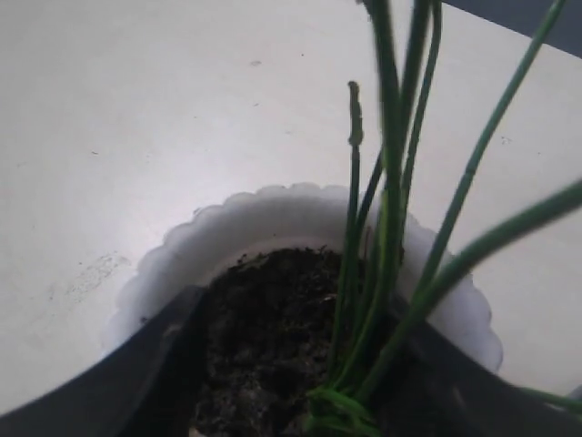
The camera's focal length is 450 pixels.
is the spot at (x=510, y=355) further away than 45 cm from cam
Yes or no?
No

